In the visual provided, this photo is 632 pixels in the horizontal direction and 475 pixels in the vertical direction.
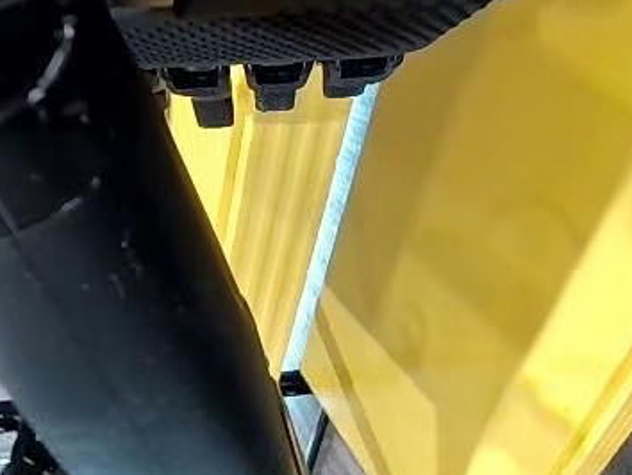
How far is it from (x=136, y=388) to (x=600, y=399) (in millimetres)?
480

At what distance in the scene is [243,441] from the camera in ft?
0.241

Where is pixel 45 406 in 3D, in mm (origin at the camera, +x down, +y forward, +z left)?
(20, 59, 32)

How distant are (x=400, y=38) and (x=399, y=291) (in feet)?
1.983

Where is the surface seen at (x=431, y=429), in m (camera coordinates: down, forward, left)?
(0.222, 0.646, -0.129)

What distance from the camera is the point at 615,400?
0.453 m

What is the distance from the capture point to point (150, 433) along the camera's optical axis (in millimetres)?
65

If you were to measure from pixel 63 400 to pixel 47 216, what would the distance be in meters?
0.024

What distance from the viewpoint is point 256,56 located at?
0.298 feet

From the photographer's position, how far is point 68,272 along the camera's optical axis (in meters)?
0.051

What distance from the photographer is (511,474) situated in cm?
55.3

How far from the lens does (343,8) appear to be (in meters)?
0.075

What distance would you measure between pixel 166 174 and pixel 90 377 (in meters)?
0.025

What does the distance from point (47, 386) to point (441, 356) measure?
59.2cm

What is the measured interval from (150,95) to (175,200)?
0.48 inches

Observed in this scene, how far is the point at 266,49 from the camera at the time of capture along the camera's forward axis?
0.290 feet

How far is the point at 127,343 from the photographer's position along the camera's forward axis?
2.26 inches

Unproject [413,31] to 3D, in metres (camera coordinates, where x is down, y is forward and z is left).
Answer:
(-0.030, 0.084, -0.014)
